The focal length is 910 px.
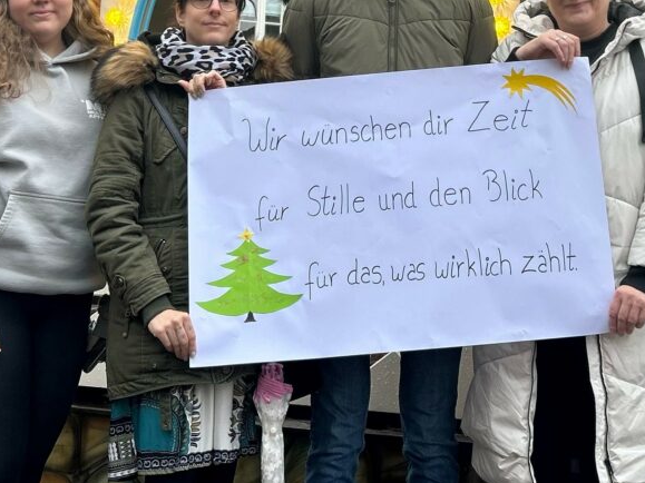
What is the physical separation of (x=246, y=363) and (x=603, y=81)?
1255 millimetres

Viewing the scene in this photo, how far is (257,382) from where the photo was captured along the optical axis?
257 cm

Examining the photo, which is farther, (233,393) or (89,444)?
(89,444)

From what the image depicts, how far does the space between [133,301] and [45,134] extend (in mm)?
541

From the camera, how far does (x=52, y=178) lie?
2.53 m

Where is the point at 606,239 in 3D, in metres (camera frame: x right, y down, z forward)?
(0.77, 0.00, 2.45)

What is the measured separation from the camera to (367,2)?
2.66 metres

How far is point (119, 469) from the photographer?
8.14ft

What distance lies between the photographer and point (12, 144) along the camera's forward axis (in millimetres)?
2504

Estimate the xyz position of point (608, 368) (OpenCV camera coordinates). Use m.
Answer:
(0.76, 0.34, 2.42)

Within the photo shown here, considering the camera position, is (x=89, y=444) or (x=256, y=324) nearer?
(x=256, y=324)

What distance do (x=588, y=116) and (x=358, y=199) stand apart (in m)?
0.69

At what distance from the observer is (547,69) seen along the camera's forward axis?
250 centimetres

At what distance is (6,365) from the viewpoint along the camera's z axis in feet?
8.07

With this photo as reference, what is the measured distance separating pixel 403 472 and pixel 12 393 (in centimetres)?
156

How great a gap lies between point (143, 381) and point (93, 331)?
95 cm

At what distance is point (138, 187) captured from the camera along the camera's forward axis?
2.49m

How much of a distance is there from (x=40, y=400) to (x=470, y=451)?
1489 mm

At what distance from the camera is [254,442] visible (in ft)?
8.77

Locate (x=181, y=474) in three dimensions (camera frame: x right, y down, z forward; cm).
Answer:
(-37, 61, 246)

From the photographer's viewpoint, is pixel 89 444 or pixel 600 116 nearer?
pixel 600 116
